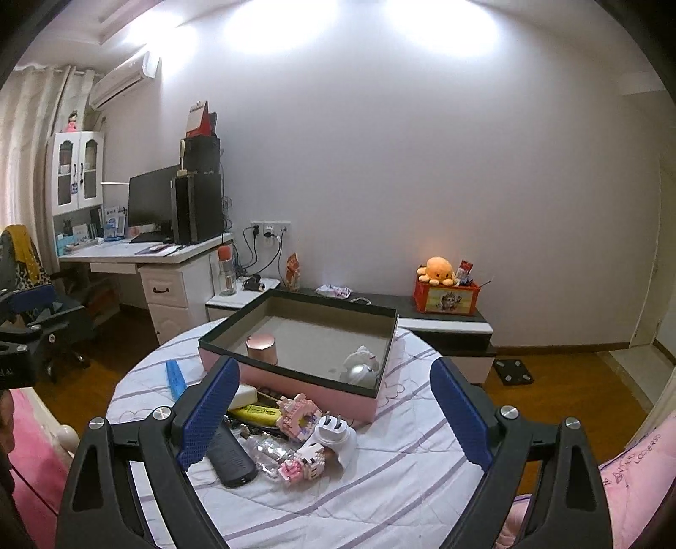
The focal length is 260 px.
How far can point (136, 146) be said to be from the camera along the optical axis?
4.418 ft

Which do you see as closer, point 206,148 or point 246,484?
point 246,484

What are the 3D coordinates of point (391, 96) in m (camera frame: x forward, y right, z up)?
(1.097, 0.314, 1.041)

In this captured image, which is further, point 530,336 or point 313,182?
point 530,336

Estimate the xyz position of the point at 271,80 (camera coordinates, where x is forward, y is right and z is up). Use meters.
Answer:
(1.125, -0.360, 1.224)

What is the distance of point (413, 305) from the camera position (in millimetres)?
1354

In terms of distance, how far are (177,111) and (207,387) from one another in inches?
77.94

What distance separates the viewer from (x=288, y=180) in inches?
52.90

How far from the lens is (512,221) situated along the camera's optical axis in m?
1.235

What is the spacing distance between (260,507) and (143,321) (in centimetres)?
229.2

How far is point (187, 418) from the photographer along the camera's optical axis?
6.5cm

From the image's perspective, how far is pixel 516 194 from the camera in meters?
1.174

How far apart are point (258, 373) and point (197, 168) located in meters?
1.219

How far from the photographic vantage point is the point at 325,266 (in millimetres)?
1497

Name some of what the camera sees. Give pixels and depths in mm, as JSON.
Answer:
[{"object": "pink box", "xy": [296, 380], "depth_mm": 316}]

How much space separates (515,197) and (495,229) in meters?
0.243

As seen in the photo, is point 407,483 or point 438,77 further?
point 438,77

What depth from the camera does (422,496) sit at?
191 mm
